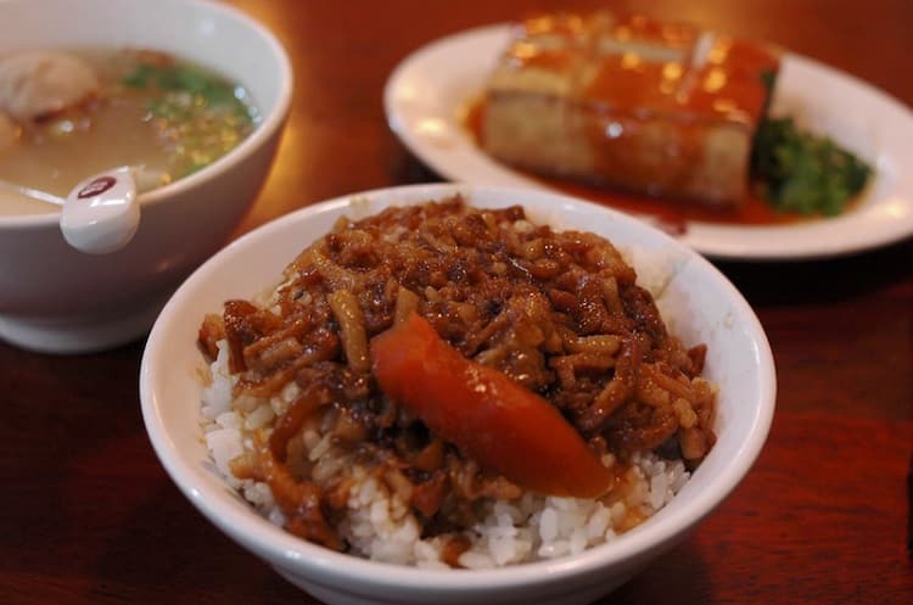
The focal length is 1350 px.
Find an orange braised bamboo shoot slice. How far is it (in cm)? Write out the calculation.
Position in the image: (485, 414)
Edges: (375, 339), (604, 492)
Size in the image = √((604 - 375)² + (492 - 339)²) = 275 px
Physical size ≈ 4.7 cm
Distance from the camera = focal length · physical size / size in the image = 1350 · 4.7 / 275 = 23.1 cm
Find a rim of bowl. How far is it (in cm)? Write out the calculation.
Position in the image: (423, 577)
Edges: (160, 455), (768, 431)
Size in the image = √((768 - 160)² + (455 - 431)²) = 608 px
Physical size ≈ 9.9 cm
Distance from the camera = focal length · physical size / size in the image = 1350 · 9.9 / 608 = 22.0 cm
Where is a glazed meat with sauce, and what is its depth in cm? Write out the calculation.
Position in the image: (477, 314)
Edges: (211, 354), (700, 347)
Size in the image = √((700 - 211)² + (354 - 347)²) = 489 px
Physical size ≈ 8.9 cm
Distance from the camera = focal length · physical size / size in the image = 1350 · 8.9 / 489 = 24.6 cm
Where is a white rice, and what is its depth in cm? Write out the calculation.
Position in the image: (395, 517)
Edges: (212, 459), (661, 507)
Size in the image = √((661 - 212)² + (507 - 459)²) = 452 px
Physical size ≈ 7.8 cm
Distance from the camera = focal length · physical size / size in the image = 1350 · 7.8 / 452 = 23.3 cm
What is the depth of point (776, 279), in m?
0.37
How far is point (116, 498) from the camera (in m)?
0.28
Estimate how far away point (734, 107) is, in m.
0.43
